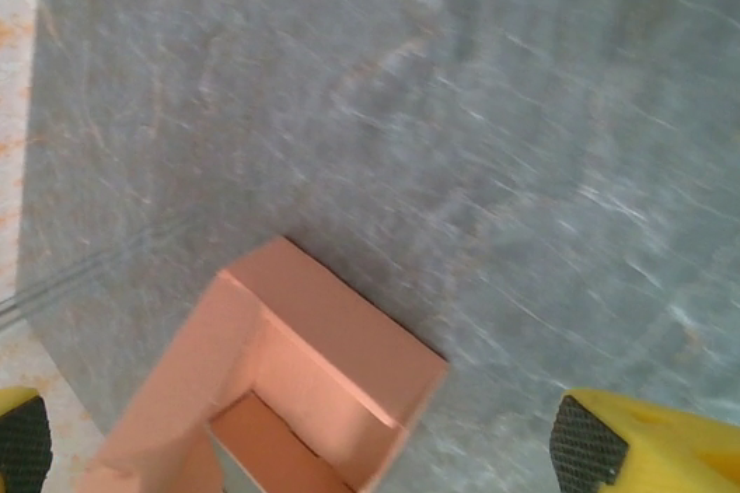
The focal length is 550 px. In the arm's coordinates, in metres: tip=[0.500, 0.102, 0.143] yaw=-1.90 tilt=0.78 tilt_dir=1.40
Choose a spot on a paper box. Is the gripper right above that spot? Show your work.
Paper box: at (309, 384)
Going straight down, the gripper lands at: (576, 169)
Error right in the picture ≈ -0.103 m
Error up in the picture ≈ -0.176 m
Picture right, in the arm's axes = (cos(yaw), sin(yaw)) = (cos(-1.90), sin(-1.90)) = (-0.323, -0.946)
Picture up, in the arm's axes = (-sin(yaw), cos(yaw)) = (0.946, -0.323)
Move = error right × picture right + error up × picture up = -0.103 × (-0.323, -0.946) + (-0.176) × (0.946, -0.323) = (-0.133, 0.154) m
Target = tip + move = (0.500, 0.102) + (-0.133, 0.154) = (0.367, 0.256) m
Distance to move = √((-0.133)² + 0.154²) = 0.203 m
Lined up (within 0.02 m)? 0.203 ≥ 0.02, so no
